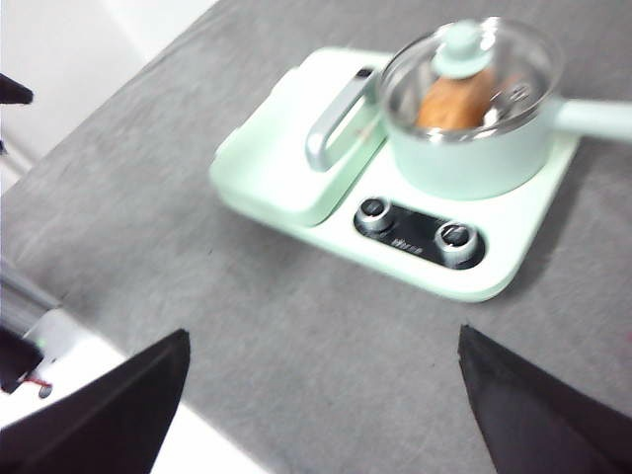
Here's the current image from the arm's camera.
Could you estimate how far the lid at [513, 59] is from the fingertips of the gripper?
~386 millimetres.
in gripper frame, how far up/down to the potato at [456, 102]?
Up by 39 millimetres.
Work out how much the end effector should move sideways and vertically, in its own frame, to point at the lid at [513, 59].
Right by 174 millimetres; up by 74 millimetres.
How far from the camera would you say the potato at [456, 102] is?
~396 millimetres.
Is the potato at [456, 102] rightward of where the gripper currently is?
Yes.
